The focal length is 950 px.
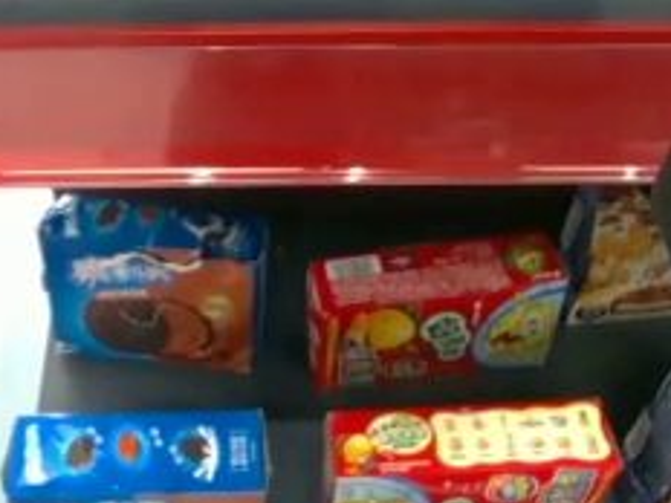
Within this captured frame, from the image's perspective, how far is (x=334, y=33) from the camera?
0.734ft

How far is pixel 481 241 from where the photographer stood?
59.1 centimetres

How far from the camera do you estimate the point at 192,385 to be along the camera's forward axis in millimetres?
604

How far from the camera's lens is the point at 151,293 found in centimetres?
57.3

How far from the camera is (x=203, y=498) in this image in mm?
484

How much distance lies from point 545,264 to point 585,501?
135mm

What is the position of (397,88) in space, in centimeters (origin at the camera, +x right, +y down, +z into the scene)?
(1.4, -4.0, 23.3)

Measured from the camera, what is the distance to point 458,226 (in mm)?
619

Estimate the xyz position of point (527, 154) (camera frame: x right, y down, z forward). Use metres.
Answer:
(0.047, -0.024, 0.244)

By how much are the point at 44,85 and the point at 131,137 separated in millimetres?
25

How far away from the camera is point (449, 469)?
0.50m

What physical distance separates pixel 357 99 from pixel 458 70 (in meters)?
0.03

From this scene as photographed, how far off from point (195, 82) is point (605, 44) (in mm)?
98

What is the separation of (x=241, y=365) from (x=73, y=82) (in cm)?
40.2

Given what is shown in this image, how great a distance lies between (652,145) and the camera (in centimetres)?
24.7

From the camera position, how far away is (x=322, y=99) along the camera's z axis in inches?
9.13

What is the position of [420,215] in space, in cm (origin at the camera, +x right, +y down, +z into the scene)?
(5.3, -2.4, 62.3)

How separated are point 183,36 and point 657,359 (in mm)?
502
